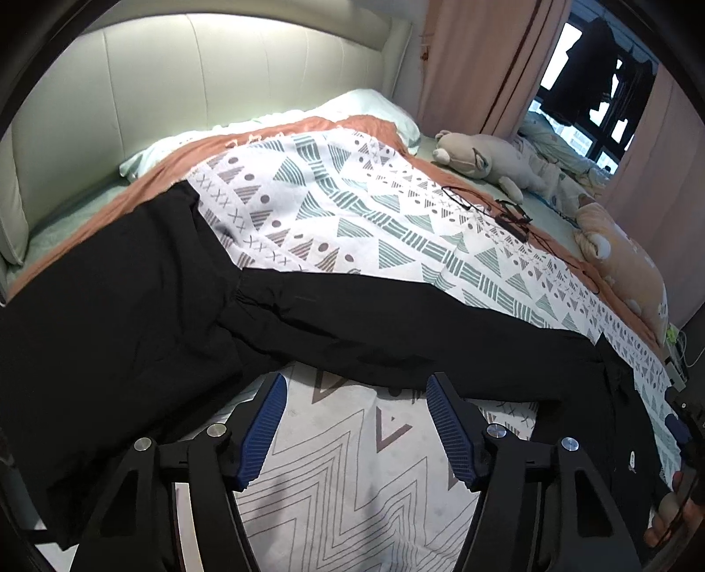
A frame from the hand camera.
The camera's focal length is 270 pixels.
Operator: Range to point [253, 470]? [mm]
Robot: 70
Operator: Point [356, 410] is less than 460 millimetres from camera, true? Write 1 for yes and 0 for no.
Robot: 1
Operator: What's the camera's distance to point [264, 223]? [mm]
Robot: 381
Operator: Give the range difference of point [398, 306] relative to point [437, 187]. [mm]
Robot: -354
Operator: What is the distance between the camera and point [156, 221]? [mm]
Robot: 236
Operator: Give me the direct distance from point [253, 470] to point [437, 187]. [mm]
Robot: 750
